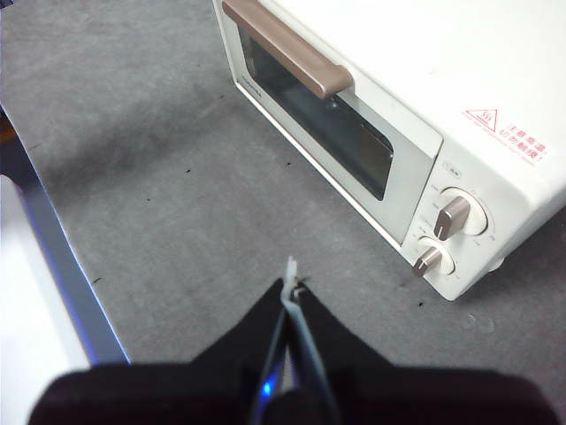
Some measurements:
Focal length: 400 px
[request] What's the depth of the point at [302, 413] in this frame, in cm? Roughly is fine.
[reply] Looks like 9 centimeters.
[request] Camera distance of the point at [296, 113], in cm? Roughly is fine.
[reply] 42 centimeters from the camera.
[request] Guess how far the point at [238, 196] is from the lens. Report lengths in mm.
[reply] Somewhere near 463 millimeters.
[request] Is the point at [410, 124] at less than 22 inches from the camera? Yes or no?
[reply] Yes.
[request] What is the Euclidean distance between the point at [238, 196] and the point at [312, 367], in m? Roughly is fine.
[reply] They're about 0.38 meters apart.
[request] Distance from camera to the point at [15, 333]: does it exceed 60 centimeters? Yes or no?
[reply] No.
